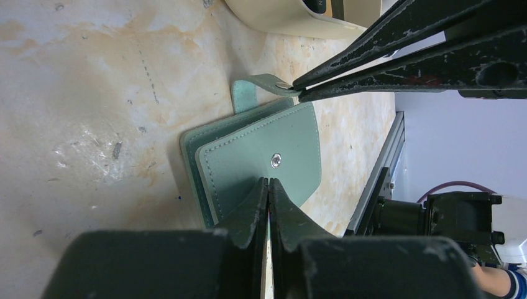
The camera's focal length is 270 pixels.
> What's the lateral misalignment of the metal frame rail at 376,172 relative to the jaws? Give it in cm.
17.5 centimeters right
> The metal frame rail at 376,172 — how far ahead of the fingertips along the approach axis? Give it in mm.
~171 millimeters
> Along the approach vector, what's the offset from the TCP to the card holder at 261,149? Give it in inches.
~0.6 inches
